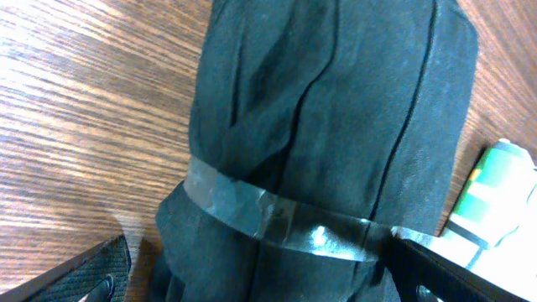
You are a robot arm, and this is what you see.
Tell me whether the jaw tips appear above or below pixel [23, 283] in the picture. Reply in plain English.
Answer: In the picture, the jaw tips are above pixel [23, 283].
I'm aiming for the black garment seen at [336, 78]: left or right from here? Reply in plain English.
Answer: The side of the gripper that the black garment is on is the right.
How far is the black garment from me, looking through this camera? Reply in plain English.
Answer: From where the picture was taken, the black garment is about 86 millimeters away.
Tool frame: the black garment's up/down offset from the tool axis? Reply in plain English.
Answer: The gripper's vertical error to the black garment, expressed in its own frame, is 56 millimeters up.
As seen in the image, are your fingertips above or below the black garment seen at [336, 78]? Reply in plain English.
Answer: The fingertips appear below the black garment seen at [336, 78] in the image.
